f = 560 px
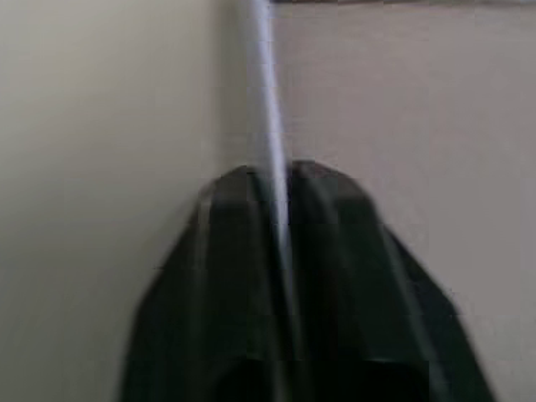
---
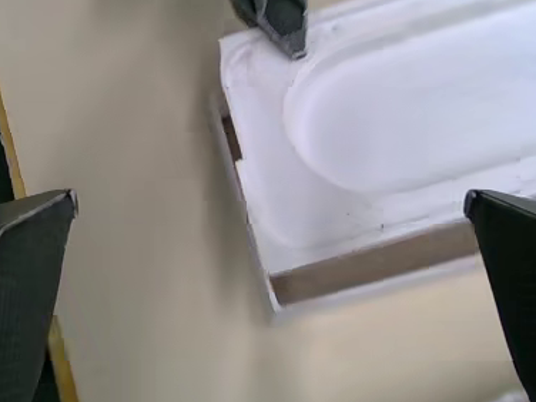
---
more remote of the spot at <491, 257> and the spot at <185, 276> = spot at <185, 276>
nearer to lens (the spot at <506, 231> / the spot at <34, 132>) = spot at <506, 231>
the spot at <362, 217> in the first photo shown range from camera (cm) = 7.3
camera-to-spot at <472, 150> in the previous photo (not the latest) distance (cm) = 11.4
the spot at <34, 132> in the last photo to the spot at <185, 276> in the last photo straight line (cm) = 10.0
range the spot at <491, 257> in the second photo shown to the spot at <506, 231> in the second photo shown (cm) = 0.7
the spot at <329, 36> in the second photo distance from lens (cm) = 20.6
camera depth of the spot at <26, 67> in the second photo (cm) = 26.2
